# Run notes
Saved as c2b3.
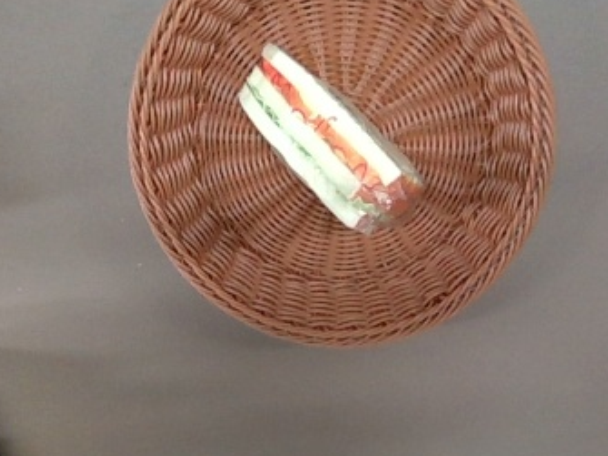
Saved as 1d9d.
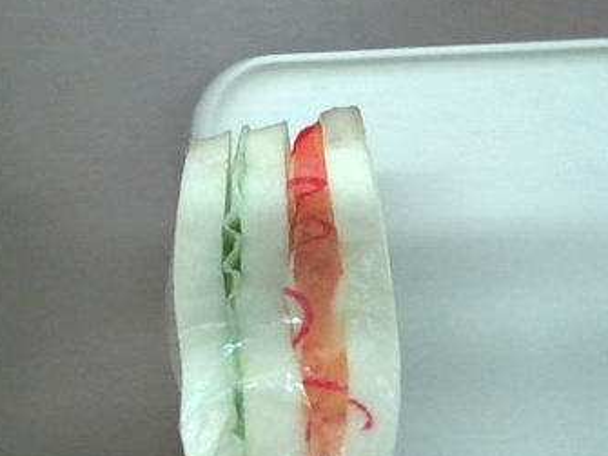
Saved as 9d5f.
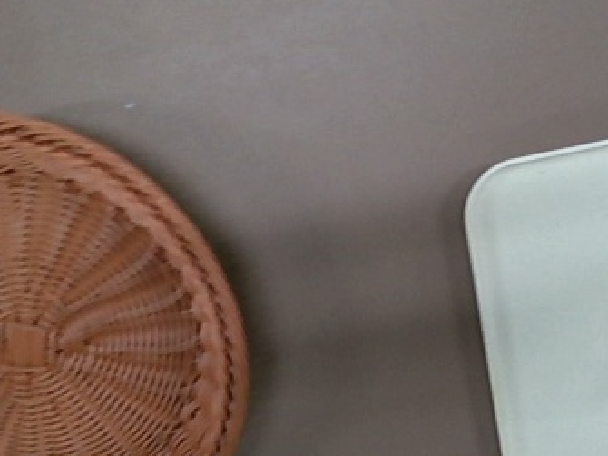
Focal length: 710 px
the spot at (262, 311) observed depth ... 461 millimetres.
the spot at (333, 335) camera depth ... 461 millimetres.
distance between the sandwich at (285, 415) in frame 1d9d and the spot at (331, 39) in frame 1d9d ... 201 millimetres.
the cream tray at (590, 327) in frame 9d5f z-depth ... 449 millimetres.
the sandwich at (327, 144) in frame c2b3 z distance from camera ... 447 millimetres.
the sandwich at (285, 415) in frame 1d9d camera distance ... 149 millimetres.
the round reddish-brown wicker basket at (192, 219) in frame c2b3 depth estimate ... 533 millimetres.
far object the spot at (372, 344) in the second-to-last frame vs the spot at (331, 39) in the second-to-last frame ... The spot at (331, 39) in the second-to-last frame.
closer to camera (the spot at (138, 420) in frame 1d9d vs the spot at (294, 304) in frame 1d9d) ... The spot at (294, 304) in frame 1d9d.
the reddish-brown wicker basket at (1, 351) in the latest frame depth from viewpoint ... 466 millimetres.
